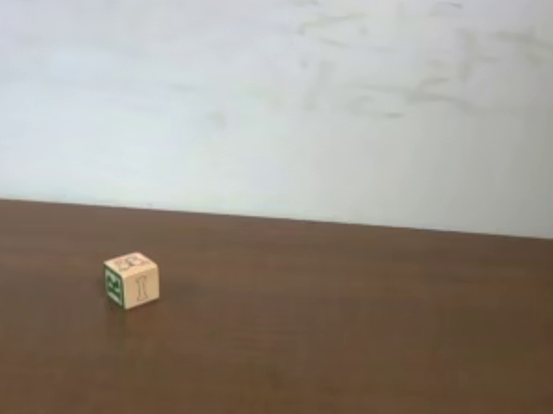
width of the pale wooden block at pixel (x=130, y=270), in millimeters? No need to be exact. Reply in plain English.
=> 39 mm, roughly.
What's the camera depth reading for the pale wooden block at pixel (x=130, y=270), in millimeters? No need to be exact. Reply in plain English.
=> About 453 mm.
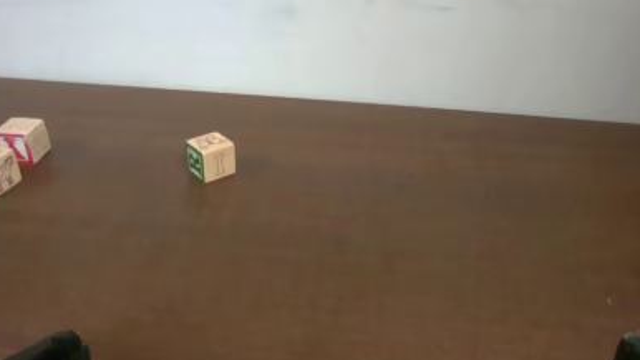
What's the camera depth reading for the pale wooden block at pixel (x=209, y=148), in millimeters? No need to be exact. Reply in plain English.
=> About 453 mm.
